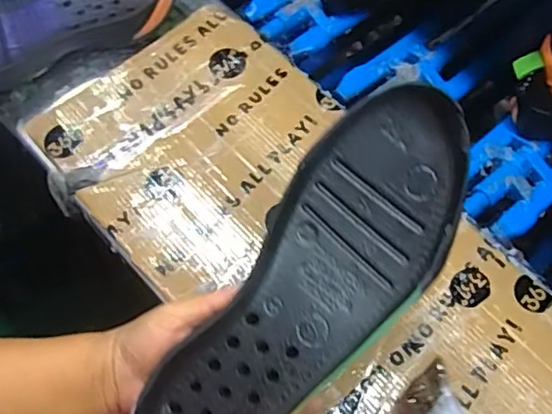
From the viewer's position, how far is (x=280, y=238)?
35.3 centimetres

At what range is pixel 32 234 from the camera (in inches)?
46.01

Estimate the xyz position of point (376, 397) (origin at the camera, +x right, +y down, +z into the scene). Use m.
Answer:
(0.076, 0.143, 0.410)

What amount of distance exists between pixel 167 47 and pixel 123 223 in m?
0.190

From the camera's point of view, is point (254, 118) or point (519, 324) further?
point (254, 118)

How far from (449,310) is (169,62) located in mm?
346

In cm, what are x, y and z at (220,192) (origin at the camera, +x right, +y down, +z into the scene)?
(-4.7, -1.0, 50.5)

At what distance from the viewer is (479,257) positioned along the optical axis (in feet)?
1.524

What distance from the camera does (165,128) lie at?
21.34 inches

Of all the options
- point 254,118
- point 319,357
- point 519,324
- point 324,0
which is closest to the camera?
point 319,357

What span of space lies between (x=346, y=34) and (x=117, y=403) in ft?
1.547

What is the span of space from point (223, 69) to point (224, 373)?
31.7 centimetres

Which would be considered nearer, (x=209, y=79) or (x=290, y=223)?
(x=290, y=223)

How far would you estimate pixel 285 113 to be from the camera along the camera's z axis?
0.542m

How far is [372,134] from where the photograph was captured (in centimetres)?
35.4

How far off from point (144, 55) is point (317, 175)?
29.6 cm

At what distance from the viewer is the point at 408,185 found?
357 mm

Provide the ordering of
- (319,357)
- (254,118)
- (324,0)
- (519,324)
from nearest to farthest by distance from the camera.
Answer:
(319,357), (519,324), (254,118), (324,0)

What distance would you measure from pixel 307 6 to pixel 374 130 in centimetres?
34.9

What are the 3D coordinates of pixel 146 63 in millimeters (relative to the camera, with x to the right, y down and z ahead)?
(-121, -130, 575)

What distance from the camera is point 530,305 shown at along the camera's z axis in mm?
443

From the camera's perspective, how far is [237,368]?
0.351 m
